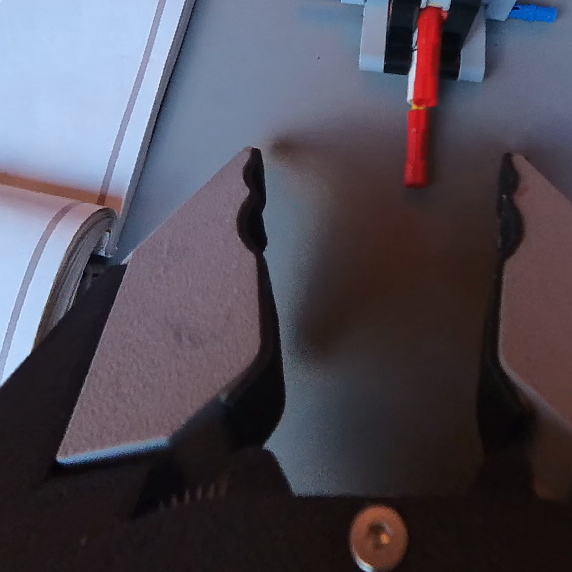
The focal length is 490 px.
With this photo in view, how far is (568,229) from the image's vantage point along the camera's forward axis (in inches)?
3.50

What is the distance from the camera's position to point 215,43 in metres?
0.16

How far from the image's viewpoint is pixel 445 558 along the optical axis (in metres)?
0.05

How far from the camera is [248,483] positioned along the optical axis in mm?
65

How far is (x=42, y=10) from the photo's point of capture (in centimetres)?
16.8

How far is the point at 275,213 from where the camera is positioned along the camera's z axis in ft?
0.51

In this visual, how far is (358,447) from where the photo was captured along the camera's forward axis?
0.15 meters

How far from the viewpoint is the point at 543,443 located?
0.07 meters

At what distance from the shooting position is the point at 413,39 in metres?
0.13
